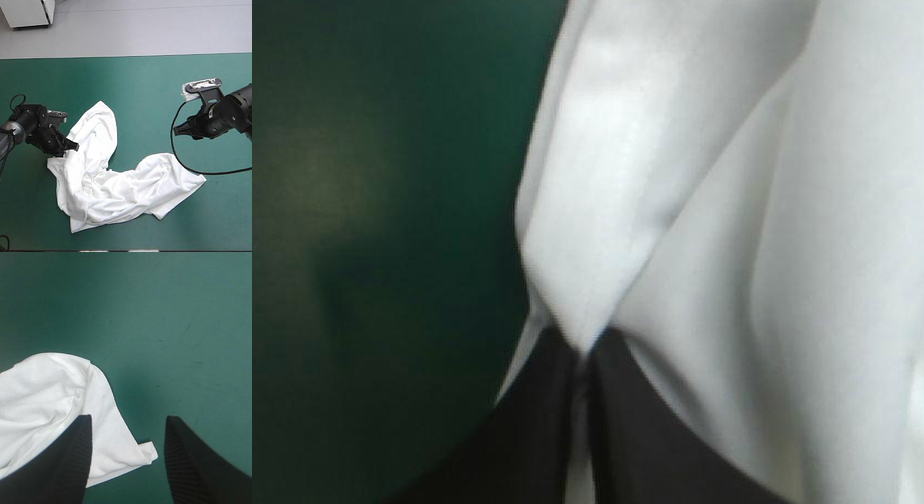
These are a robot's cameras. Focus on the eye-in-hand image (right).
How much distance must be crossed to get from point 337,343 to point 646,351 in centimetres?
6.4

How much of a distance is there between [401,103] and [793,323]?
3.37 inches

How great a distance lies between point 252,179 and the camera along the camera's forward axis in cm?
9.7

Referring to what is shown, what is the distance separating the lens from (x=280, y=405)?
11.8 cm

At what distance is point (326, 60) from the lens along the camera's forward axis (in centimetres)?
9.2

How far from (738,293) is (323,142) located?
0.280ft

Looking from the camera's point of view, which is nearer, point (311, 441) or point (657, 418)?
point (657, 418)

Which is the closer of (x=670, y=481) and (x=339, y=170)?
(x=670, y=481)

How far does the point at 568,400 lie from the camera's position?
101 mm

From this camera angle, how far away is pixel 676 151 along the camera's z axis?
0.109 metres

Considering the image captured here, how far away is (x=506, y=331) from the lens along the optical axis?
4.56 inches

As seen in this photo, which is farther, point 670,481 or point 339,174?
point 339,174

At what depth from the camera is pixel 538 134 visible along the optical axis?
10.2cm

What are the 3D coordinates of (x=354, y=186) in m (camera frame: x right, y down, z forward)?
(-0.043, -0.012, 0.099)

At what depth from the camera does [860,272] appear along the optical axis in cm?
10.4

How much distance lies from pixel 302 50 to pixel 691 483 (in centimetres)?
9.0

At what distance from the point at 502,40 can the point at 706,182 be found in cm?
4.8

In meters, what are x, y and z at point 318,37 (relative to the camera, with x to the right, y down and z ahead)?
(-0.046, -0.036, 0.091)

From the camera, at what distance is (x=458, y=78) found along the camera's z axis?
0.094 m

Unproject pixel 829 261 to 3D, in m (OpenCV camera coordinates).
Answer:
(0.046, 0.002, 0.105)

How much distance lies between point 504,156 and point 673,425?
0.056 meters
